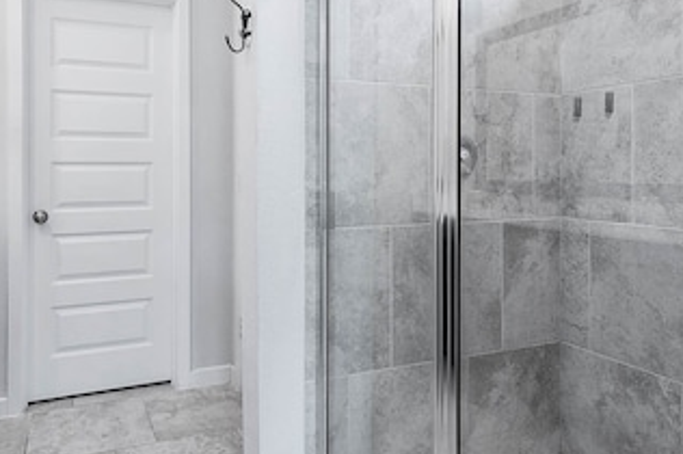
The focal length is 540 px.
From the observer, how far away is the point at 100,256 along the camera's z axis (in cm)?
268

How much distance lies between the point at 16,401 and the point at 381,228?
201 cm

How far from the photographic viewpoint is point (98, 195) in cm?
263

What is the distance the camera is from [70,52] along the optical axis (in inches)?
97.8

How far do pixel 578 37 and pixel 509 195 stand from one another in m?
0.49

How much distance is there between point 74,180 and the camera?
2572 millimetres

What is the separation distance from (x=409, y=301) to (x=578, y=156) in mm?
591

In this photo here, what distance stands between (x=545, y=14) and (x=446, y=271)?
2.38ft

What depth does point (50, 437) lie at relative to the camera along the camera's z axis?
2.30 m

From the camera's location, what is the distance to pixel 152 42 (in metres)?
2.65

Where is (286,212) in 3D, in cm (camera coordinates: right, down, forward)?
(-19, -5, 176)

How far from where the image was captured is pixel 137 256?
2.76 meters

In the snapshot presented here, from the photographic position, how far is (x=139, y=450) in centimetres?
223

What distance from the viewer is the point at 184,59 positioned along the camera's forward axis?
8.76ft

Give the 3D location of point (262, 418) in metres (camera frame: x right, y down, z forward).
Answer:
(-0.27, 0.60, 1.79)

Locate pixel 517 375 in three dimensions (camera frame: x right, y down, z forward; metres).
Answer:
(0.44, 0.37, 1.50)

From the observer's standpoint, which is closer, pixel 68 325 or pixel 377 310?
pixel 377 310

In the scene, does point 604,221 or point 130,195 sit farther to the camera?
point 130,195

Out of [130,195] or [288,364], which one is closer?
[288,364]

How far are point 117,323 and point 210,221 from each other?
705 millimetres

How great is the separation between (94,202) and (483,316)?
2063mm

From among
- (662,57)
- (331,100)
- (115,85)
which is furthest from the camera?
(115,85)

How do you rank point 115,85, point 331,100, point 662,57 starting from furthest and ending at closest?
point 115,85 → point 331,100 → point 662,57
